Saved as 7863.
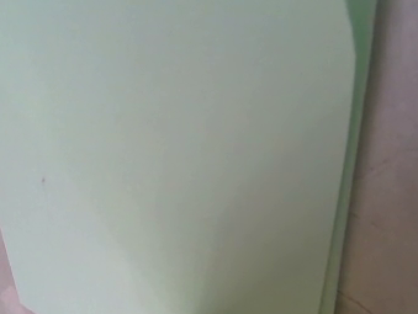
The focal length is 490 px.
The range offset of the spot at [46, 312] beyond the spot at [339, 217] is 6.8 centimetres.
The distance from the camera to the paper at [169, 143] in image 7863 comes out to 7.7 centimetres.
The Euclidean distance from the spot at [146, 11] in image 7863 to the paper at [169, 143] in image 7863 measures 2.0 centimetres.
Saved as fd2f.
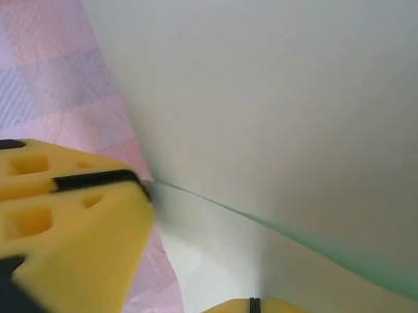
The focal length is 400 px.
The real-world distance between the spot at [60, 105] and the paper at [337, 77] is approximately 16.3 centimetres.
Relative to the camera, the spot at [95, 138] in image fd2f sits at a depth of 16.4 centimetres.
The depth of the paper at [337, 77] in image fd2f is 5.1 centimetres.
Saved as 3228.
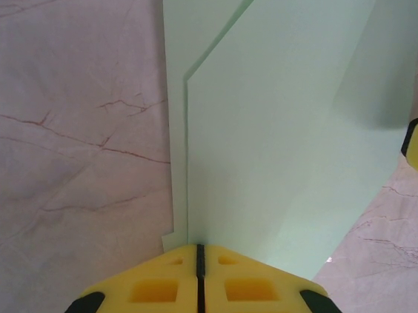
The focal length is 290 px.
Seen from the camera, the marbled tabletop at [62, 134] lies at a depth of 6.8 centimetres.
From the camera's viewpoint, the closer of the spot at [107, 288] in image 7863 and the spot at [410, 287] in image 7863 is the spot at [410, 287] in image 7863.
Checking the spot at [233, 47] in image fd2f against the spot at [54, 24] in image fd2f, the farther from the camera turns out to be the spot at [54, 24] in image fd2f.
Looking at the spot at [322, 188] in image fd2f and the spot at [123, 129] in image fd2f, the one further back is the spot at [123, 129] in image fd2f.
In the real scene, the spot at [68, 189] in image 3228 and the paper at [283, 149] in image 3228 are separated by 6.5 centimetres, point to point.
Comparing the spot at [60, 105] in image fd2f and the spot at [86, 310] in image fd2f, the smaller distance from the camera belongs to the spot at [86, 310] in image fd2f.
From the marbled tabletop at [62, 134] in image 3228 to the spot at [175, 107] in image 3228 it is 2.9 centimetres.
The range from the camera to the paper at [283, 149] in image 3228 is 9.5 centimetres.
